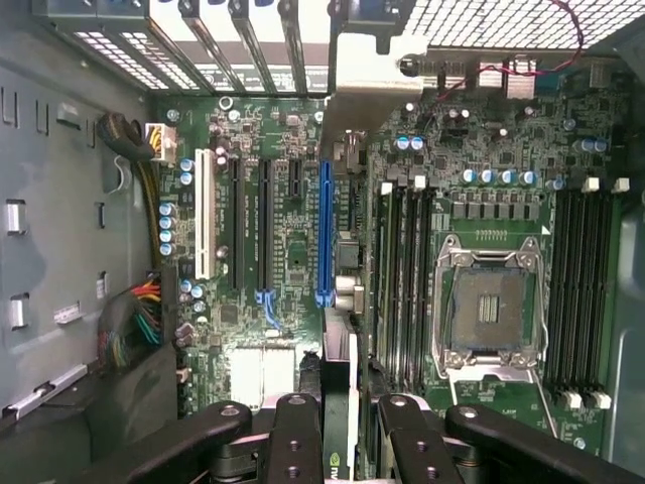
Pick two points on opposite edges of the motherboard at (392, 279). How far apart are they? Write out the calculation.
Physical span ~ 30.5 cm
Edges: (180, 291), (614, 268)
Apparent span = sqrt((614 - 180)**2 + (291 - 268)**2) = 435 px
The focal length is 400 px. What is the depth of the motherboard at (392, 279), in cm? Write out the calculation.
Distance from the camera = focal length * physical span / apparent span = 400 * 30.5 / 435 = 28.0 cm
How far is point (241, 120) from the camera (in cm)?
26.9
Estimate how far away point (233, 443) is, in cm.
9.2
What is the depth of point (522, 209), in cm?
26.6
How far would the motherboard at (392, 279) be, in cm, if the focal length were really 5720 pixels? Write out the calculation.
Distance from the camera = focal length * physical span / apparent span = 5720 * 30.5 / 435 = 401.1 cm
